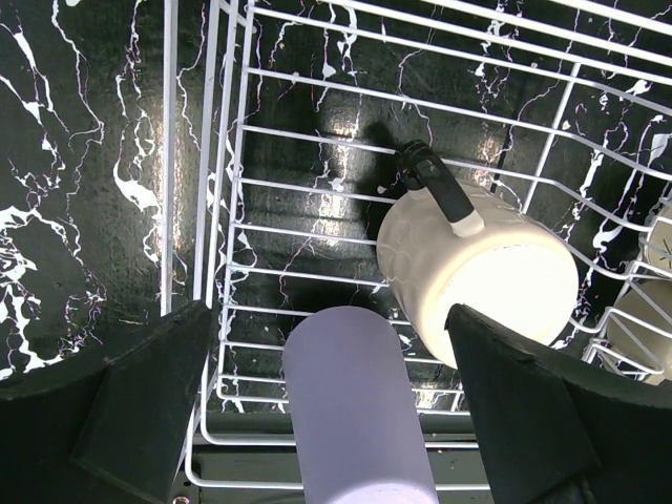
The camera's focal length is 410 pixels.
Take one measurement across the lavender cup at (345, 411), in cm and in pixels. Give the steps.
Physical size ≈ 7.0 cm
Opposite edges: (292, 421), (413, 400)
Apparent size = √((413 − 292)² + (421 − 400)²) = 123 px
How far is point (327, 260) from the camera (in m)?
0.29
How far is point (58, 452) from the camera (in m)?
0.07
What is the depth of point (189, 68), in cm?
23.6
